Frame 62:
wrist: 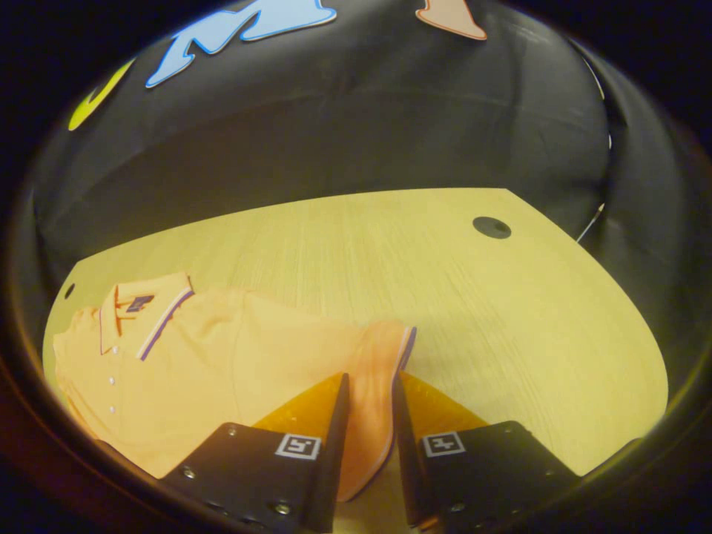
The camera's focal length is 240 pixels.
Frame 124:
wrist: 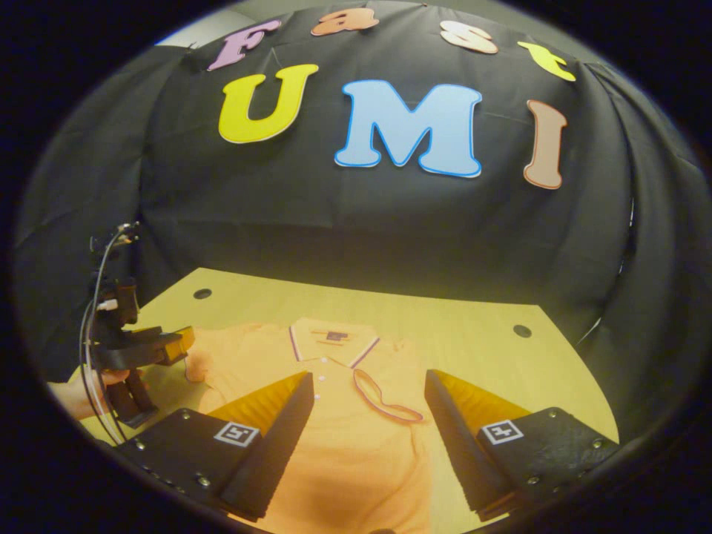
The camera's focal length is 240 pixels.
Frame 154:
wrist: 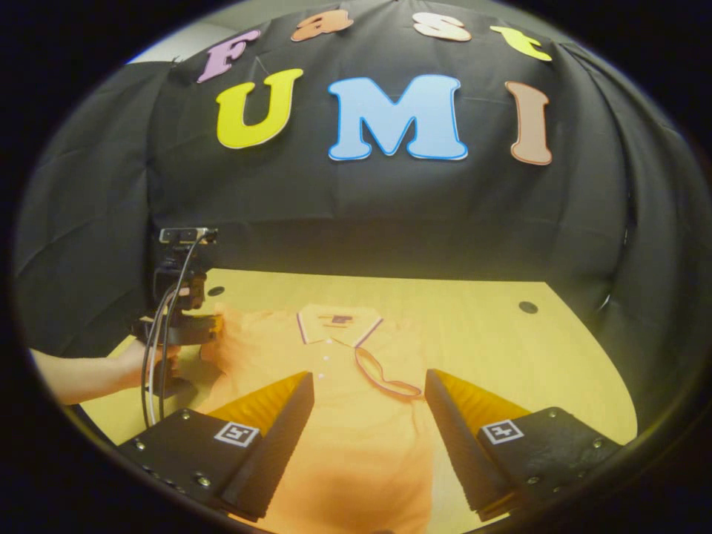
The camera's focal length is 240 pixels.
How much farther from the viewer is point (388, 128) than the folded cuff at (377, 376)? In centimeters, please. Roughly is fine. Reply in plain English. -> Point (388, 128) is farther by 18 cm.
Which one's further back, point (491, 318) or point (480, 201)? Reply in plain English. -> Point (480, 201) lies farther out.
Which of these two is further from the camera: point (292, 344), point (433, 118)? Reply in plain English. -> Farther: point (433, 118)
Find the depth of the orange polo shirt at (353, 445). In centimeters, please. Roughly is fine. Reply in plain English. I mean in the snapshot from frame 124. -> Around 22 cm.
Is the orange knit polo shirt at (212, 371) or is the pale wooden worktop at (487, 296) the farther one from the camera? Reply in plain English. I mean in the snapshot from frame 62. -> The pale wooden worktop is further away.
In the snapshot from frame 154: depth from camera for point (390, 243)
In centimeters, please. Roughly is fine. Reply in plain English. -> Estimated at 61 cm.
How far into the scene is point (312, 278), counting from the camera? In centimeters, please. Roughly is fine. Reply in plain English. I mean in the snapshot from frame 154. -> Roughly 64 cm.
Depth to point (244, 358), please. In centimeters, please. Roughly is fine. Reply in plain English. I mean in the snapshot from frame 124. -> Estimated at 35 cm.
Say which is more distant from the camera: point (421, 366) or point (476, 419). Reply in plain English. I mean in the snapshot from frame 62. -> Point (421, 366) sits farther back.
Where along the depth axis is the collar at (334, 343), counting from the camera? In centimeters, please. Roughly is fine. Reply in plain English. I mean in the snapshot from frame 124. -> 41 cm from the camera.
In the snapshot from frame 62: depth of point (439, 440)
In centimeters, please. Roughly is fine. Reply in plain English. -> About 6 cm from the camera.
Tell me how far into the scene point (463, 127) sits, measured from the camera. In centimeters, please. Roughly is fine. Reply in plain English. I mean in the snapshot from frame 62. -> Looks like 31 cm.
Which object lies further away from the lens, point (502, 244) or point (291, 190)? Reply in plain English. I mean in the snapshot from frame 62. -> Point (291, 190), I'd say.
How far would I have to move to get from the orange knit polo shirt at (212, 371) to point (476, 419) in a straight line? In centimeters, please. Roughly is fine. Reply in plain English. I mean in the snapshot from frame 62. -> Close to 17 cm.
